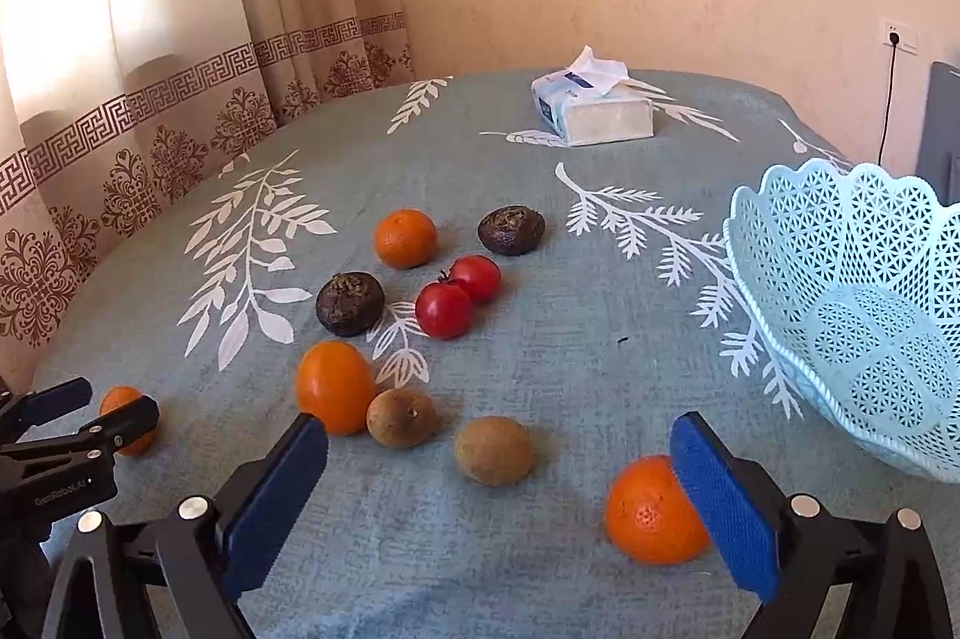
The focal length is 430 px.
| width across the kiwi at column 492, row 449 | 3 cm |
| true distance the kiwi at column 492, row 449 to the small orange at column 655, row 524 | 6 cm |
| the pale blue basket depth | 19 cm |
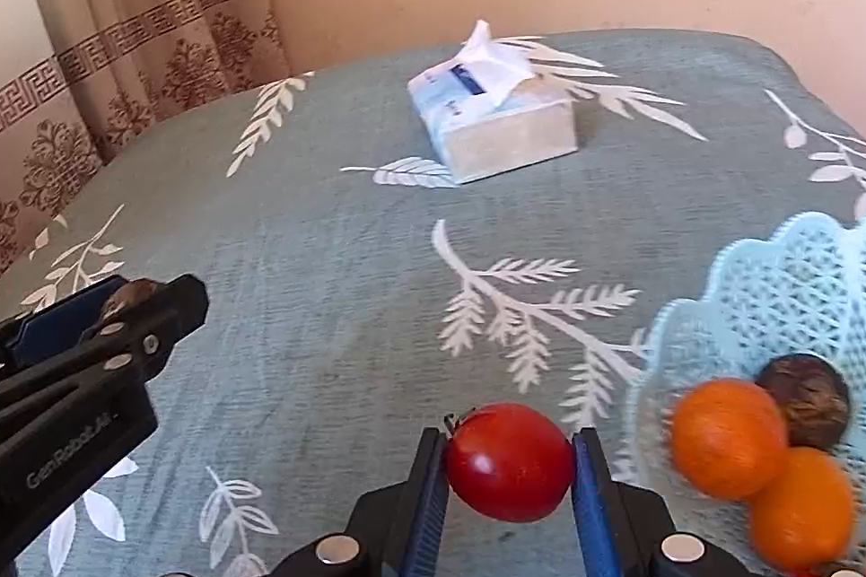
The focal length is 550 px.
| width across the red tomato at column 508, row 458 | 3 cm |
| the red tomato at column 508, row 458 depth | 11 cm |
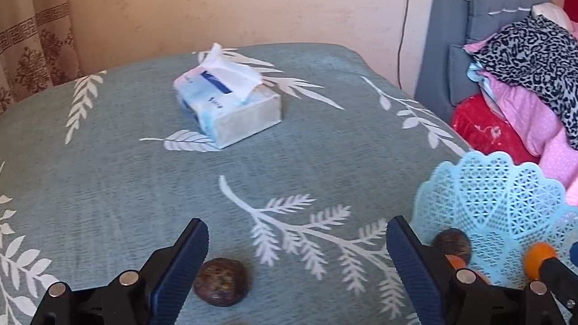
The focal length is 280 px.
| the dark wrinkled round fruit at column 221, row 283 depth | 17 cm |
